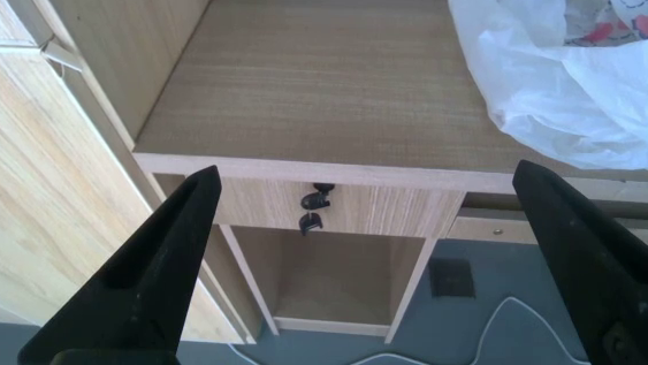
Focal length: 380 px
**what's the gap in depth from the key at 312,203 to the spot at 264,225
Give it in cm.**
7.3

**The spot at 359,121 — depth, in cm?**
34.5

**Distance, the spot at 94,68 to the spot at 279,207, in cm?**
19.7

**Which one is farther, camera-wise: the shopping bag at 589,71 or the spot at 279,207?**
spot at 279,207

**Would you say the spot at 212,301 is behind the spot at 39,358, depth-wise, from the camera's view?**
Yes

